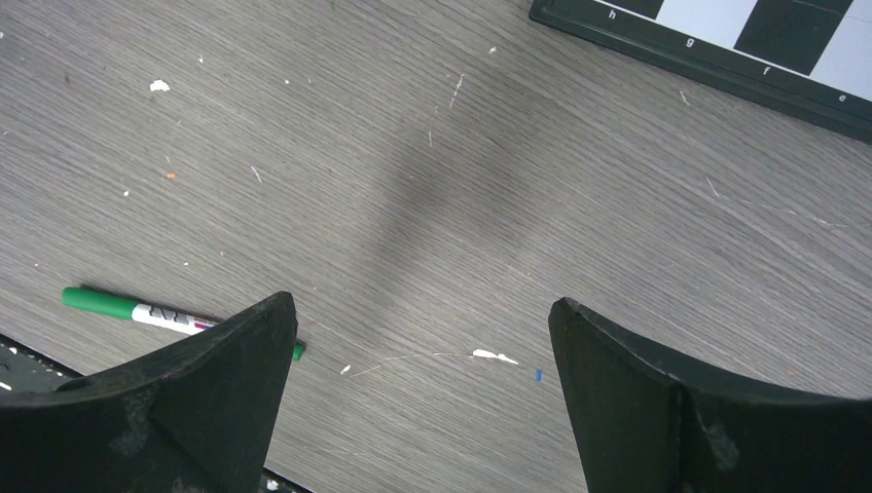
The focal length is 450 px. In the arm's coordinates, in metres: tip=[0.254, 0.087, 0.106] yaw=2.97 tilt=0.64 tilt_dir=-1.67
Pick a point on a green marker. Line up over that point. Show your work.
Green marker: at (80, 298)
Where the gripper would land: (434, 244)
Gap right in the image ≈ -0.205 m
Gap up in the image ≈ -0.035 m
Image right, in the arm's axes = (cos(yaw), sin(yaw)) = (cos(2.97), sin(2.97)) = (-0.985, 0.171)
Image up, in the arm's axes = (-sin(yaw), cos(yaw)) = (-0.171, -0.985)
Move = gap right × image right + gap up × image up = -0.205 × (-0.985, 0.171) + (-0.035) × (-0.171, -0.985) = (0.208, -0.001) m
Target = tip + move = (0.254, 0.087) + (0.208, -0.001) = (0.462, 0.086) m
Distance to move = √(0.208² + (-0.001)²) = 0.208 m
Lined up before the move (within 0.02 m)? 0.208 ≥ 0.02, so no
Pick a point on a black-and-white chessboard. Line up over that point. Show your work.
Black-and-white chessboard: at (779, 51)
Where the gripper would land: (434, 244)
Gap right in the image ≈ 0.149 m
Gap up in the image ≈ 0.092 m
Image right, in the arm's axes = (cos(yaw), sin(yaw)) = (cos(2.97), sin(2.97)) = (-0.985, 0.171)
Image up, in the arm's axes = (-sin(yaw), cos(yaw)) = (-0.171, -0.985)
Move = gap right × image right + gap up × image up = 0.149 × (-0.985, 0.171) + 0.092 × (-0.171, -0.985) = (-0.162, -0.065) m
Target = tip + move = (0.254, 0.087) + (-0.162, -0.065) = (0.092, 0.022) m
Distance to move = √((-0.162)² + (-0.065)²) = 0.175 m
Lined up before the move (within 0.02 m)? 0.175 ≥ 0.02, so no
